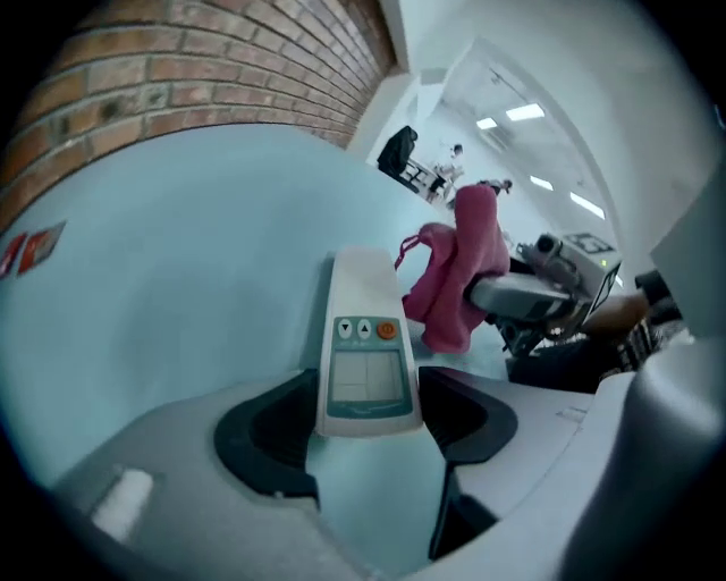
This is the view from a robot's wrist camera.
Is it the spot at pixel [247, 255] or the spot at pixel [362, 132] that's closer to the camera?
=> spot at pixel [247, 255]
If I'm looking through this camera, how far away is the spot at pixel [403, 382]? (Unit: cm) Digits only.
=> 8.2
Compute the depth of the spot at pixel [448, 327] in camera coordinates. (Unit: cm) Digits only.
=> 12.1
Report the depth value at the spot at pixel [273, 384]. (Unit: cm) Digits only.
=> 6.0
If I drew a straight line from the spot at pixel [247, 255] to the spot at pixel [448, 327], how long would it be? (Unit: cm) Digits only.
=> 17.5
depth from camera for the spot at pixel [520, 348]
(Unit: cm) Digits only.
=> 14.4
